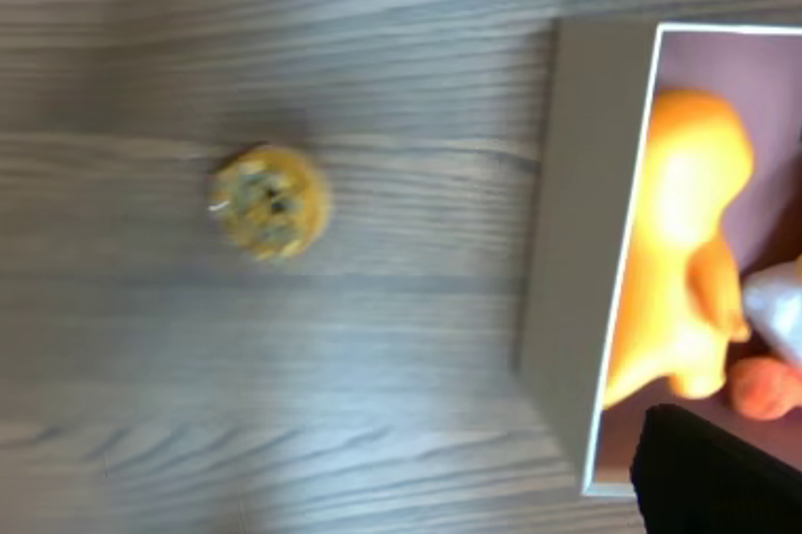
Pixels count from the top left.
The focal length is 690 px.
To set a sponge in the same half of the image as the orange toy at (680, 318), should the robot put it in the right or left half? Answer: right
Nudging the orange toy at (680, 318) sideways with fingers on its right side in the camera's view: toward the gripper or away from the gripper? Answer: toward the gripper
